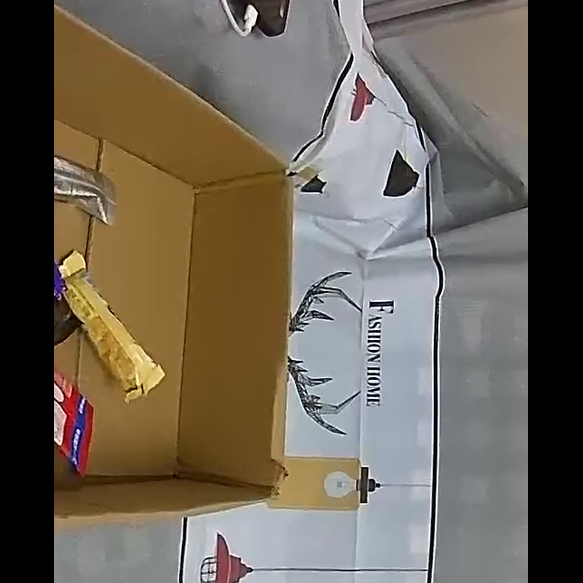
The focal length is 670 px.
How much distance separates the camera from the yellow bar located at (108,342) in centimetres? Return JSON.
{"value_cm": 47.0}

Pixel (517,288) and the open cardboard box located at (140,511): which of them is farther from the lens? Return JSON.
{"value": "pixel (517,288)"}

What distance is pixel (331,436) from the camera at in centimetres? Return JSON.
{"value_cm": 76.7}

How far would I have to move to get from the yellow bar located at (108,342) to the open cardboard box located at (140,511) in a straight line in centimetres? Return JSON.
{"value_cm": 13.3}

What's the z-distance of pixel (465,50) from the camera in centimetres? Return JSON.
{"value_cm": 113.1}

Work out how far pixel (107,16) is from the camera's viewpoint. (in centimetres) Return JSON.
{"value_cm": 42.6}

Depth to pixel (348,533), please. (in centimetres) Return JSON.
{"value_cm": 73.5}

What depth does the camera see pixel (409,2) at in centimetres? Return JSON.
{"value_cm": 110.5}

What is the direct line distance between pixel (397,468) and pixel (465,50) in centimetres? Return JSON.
{"value_cm": 75.2}

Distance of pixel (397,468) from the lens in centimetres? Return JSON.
{"value_cm": 75.7}

